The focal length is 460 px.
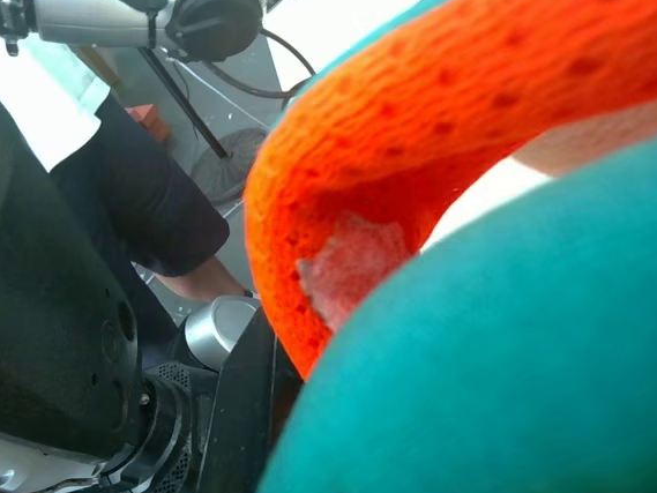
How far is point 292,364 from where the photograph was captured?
6.6cm

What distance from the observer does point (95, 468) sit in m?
0.23

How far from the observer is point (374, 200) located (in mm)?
65

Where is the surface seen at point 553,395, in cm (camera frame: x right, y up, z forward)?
(2.4, -1.6, 4.9)

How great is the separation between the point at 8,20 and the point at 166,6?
0.10m

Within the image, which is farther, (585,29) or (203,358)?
(203,358)

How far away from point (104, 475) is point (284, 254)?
29.7cm

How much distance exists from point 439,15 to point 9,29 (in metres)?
0.36

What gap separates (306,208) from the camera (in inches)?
2.39

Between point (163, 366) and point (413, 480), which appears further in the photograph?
point (163, 366)

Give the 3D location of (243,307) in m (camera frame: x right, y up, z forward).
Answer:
(-0.086, -0.062, 0.455)

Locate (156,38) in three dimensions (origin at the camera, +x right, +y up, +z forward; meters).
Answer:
(-0.125, 0.151, 0.323)

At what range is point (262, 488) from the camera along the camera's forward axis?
59 mm

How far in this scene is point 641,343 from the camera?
0.154 feet

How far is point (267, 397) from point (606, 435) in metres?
0.04

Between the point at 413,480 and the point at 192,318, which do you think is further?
the point at 192,318

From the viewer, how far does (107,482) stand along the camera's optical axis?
0.28 meters

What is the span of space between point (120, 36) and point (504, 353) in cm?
35.9

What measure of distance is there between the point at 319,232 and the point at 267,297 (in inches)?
0.45

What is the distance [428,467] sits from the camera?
50 mm

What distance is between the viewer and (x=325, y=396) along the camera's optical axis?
55mm
